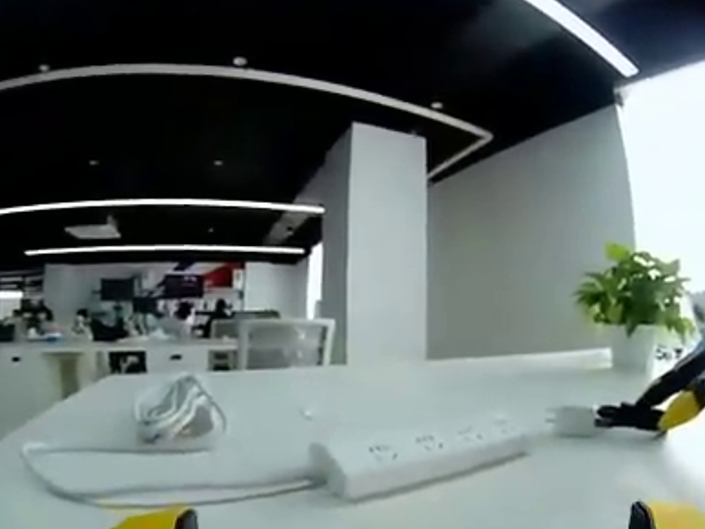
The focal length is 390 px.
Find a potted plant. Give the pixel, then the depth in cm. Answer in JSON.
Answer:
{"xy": [634, 298], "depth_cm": 80.2}

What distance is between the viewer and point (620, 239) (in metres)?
2.065

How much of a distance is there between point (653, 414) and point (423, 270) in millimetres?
2900

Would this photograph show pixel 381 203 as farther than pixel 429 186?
No

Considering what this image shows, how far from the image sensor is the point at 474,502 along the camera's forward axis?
21.8 centimetres

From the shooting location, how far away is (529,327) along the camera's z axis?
268.4cm

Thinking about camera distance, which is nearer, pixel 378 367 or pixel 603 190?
pixel 378 367

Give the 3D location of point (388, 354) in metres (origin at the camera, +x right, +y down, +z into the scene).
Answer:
(0.288, 0.719, 3.016)

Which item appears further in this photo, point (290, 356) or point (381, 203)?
point (381, 203)

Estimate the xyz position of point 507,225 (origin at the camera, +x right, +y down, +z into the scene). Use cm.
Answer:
(125.7, -35.4, 299.9)

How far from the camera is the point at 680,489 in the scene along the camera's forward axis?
16.8cm

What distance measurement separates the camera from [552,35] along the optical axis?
1.893 m

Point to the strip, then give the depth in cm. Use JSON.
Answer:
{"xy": [421, 456], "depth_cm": 27.0}

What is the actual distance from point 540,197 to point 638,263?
2.024m

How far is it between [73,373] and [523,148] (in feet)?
12.991

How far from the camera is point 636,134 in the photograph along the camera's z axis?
2.020 meters

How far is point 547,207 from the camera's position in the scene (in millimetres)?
2637

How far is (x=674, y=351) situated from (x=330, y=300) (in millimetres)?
2610

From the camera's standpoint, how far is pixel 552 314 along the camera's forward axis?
8.205ft
